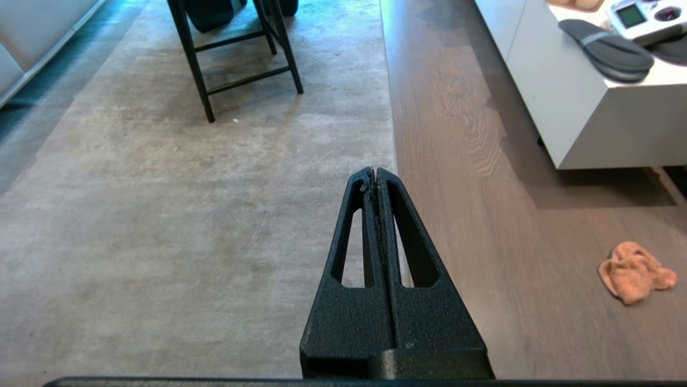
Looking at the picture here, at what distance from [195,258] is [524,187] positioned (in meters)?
1.094

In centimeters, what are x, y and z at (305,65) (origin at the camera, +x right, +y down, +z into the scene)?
(-18.6, -65.2, 166.9)

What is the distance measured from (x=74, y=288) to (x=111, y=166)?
50.7cm

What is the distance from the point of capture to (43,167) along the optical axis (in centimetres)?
135.5

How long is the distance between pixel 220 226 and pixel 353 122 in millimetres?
652

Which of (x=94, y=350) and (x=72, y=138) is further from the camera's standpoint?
(x=72, y=138)

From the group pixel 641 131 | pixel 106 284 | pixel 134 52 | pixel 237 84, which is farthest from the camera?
pixel 134 52

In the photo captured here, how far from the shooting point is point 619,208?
3.582 feet

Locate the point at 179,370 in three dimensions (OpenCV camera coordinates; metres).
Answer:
(-0.406, 0.418, 0.849)

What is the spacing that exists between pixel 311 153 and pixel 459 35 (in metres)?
1.074

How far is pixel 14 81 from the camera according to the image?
1481mm

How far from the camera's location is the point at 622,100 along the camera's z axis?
33.36 inches

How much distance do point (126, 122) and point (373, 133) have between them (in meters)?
1.073

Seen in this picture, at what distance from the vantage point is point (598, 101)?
85.7 centimetres

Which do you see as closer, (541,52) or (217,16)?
(541,52)

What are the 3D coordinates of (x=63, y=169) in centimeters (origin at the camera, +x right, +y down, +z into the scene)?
(-110.1, -12.6, 134.5)

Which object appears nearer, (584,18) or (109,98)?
(584,18)

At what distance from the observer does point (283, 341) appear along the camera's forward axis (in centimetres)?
91.5

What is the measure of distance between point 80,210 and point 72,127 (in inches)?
20.65

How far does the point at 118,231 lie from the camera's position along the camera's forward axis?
114.8cm

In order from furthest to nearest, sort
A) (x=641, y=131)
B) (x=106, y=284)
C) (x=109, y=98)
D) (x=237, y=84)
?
(x=109, y=98)
(x=237, y=84)
(x=106, y=284)
(x=641, y=131)

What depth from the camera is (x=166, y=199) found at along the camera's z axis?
1.221 m

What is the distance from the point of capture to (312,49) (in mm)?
1750
